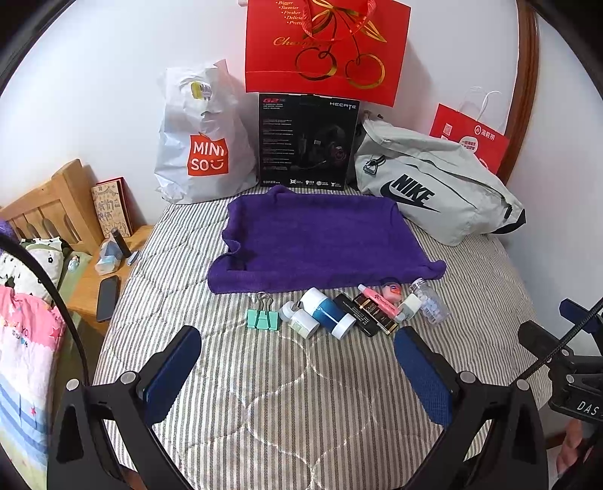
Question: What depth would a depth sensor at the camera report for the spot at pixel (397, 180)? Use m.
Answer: Estimated at 0.447 m.

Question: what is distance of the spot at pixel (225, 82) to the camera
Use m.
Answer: Estimated at 0.313 m.

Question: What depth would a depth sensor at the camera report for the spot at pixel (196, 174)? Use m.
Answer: 0.416 m from the camera.

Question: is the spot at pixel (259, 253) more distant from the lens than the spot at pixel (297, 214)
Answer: no

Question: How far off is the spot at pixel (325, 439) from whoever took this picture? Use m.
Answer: It's about 0.207 m away.

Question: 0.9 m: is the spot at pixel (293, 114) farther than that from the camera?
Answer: no

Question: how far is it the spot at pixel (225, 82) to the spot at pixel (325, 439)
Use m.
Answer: Straight line: 0.564 m.

